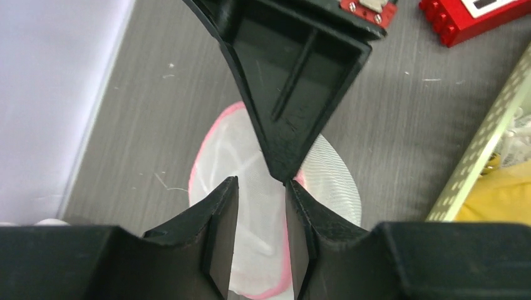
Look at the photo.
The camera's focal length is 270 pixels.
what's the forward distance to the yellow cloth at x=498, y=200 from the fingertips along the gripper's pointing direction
2.6 centimetres
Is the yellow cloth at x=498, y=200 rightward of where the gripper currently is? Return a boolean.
true
